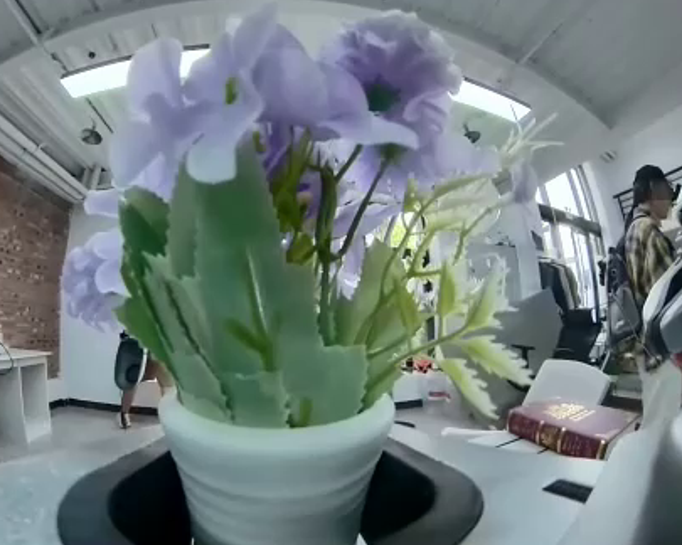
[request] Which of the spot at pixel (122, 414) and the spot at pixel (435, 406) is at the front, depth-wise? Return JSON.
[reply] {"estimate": "spot at pixel (122, 414)"}
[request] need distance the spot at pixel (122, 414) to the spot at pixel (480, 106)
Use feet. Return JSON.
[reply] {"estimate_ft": 13.5}
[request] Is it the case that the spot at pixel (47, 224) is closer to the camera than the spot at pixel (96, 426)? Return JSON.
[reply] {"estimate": false}
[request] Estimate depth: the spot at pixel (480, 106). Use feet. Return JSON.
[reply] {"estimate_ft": 5.9}
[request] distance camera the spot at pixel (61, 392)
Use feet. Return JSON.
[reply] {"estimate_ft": 5.1}
